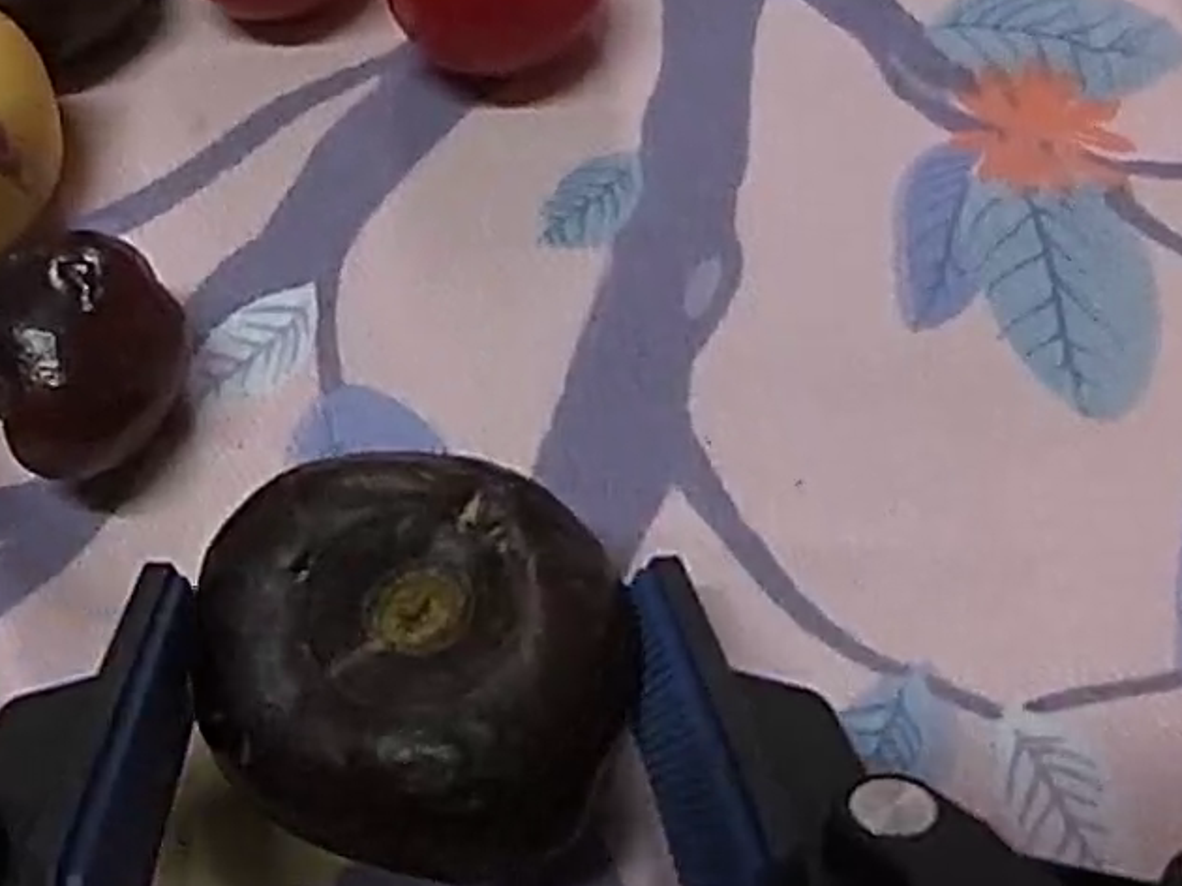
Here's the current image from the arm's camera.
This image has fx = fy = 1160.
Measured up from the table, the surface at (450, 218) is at 0 in.
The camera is 5 in above the table.
